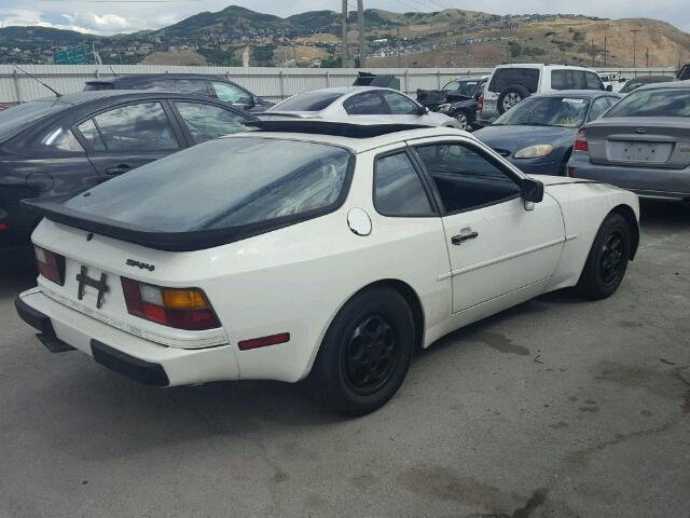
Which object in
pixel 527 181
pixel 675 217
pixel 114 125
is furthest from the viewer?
pixel 675 217

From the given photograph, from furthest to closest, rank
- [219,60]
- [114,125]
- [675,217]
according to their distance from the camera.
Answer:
[219,60] → [675,217] → [114,125]

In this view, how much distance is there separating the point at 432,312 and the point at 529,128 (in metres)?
5.74

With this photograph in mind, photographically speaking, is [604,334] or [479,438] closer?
[479,438]

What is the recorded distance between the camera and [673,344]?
4270 mm

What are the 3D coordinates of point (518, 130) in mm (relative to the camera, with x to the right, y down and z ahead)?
(2210, -1646, 8719)

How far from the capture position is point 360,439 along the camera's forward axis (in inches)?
126

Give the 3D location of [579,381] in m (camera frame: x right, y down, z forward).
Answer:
(1.30, 0.68, 3.79)

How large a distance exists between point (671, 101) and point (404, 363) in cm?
542

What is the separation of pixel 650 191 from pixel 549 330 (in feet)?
10.2

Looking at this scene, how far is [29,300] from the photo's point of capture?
11.6 feet

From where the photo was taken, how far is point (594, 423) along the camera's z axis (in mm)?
3322

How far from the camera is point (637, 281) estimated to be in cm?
560

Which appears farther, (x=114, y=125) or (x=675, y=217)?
(x=675, y=217)

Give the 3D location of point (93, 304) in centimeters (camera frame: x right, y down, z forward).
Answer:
(-117, 21, 318)

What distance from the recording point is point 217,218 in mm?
3014

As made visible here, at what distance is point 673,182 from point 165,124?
487cm

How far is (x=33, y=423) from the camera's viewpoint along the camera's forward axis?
134 inches

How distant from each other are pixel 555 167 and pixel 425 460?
593 cm

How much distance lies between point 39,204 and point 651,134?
578 cm

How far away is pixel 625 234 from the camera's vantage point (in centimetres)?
515

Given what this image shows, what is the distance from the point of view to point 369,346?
131 inches

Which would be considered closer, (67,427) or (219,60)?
(67,427)
